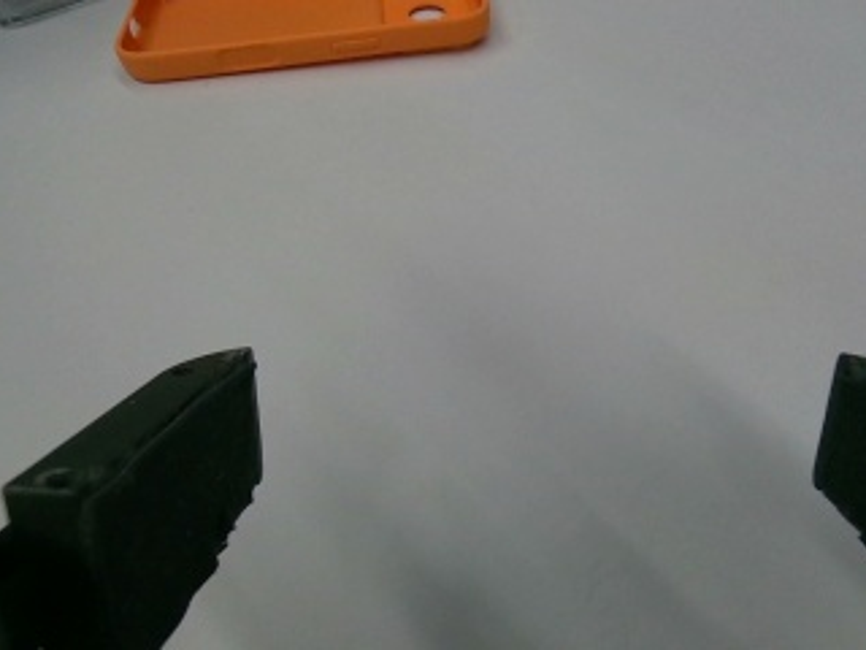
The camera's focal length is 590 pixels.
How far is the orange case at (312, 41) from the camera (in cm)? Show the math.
Physical span ≈ 15.0 cm
Opposite edges: (117, 41), (480, 41)
Span in the image = 480 - 117 = 363 px
Distance from the camera = focal length × physical span / span in the image = 590 × 15.0 / 363 = 24.4 cm
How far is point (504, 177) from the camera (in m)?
0.20
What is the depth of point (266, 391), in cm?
15.5
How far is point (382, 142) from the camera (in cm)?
21.4
